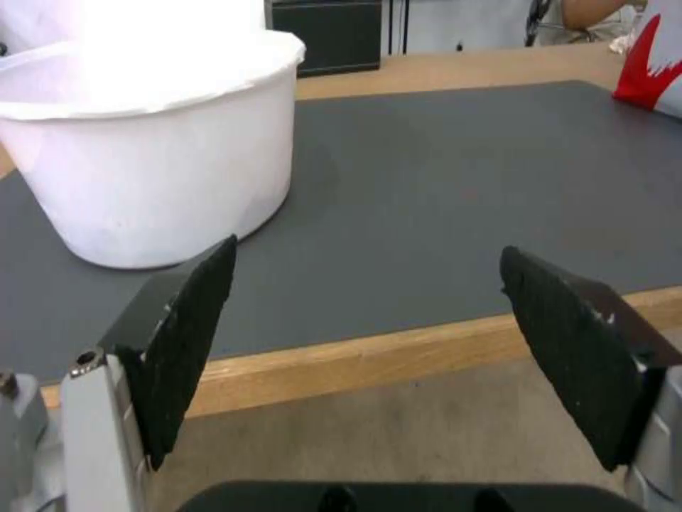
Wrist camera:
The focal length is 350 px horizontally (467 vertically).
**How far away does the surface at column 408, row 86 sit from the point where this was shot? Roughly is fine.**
Approximately 57 centimetres.

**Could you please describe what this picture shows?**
A robot gripper's two dark fingers are open in front of a wood-edged table with a dark grey surface, on which stand a large white tub and, at the far right, a partly visible red and white item.

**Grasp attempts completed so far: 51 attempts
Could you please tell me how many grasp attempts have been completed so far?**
So far, 51 attempts have been completed.

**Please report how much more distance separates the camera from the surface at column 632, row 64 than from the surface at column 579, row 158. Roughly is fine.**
Approximately 10 centimetres.

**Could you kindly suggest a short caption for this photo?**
An open gripper facing a tabletop with a white tub.

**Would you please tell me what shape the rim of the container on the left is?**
Its rim is round.

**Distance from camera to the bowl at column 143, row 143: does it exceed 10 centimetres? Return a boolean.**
True

